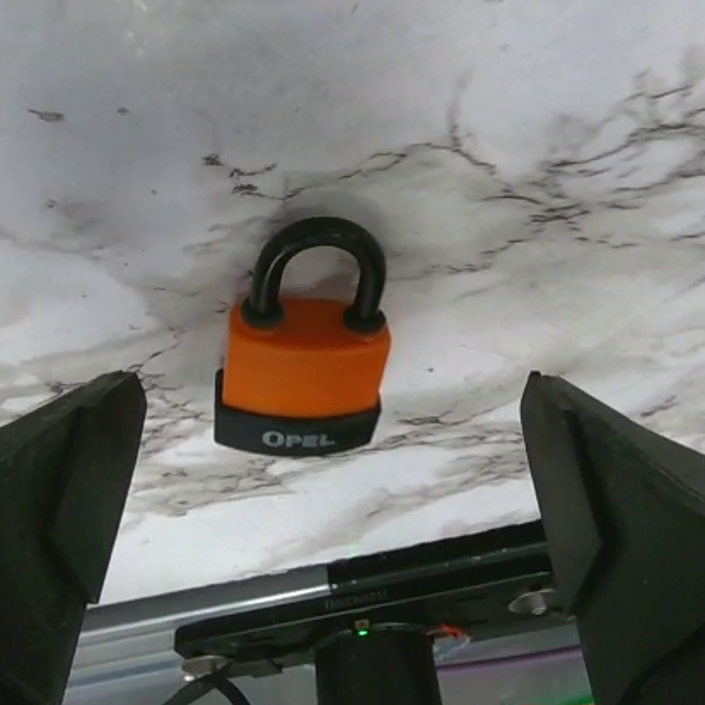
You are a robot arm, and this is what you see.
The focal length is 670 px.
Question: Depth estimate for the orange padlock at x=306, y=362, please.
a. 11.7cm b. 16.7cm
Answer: b

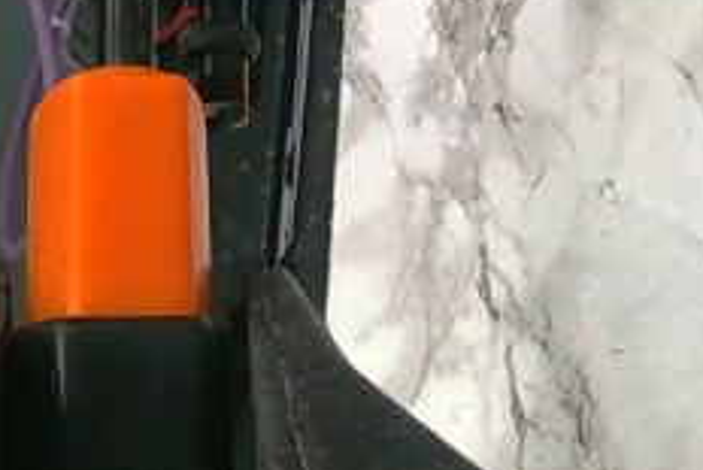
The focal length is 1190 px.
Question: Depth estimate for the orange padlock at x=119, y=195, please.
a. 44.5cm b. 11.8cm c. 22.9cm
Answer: b

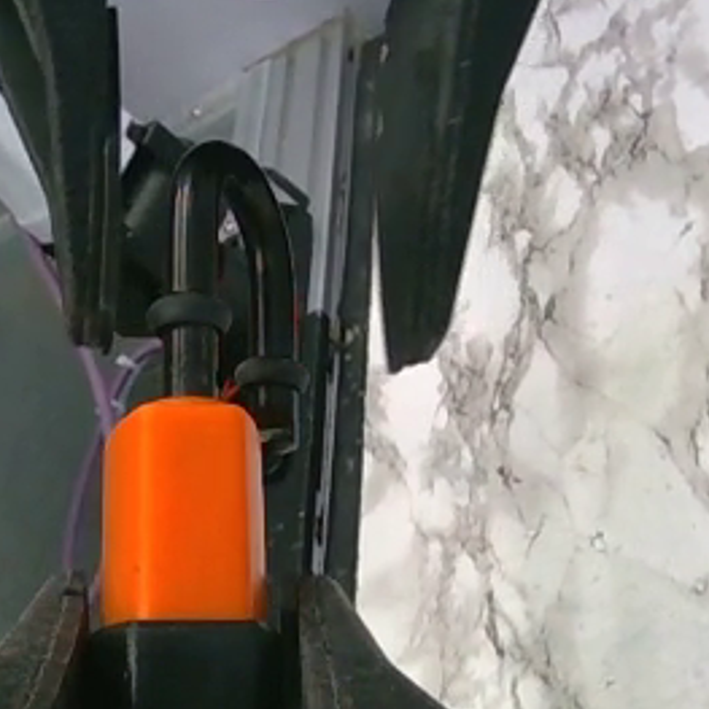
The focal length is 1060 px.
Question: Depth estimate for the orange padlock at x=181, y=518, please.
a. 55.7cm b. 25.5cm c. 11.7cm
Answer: c

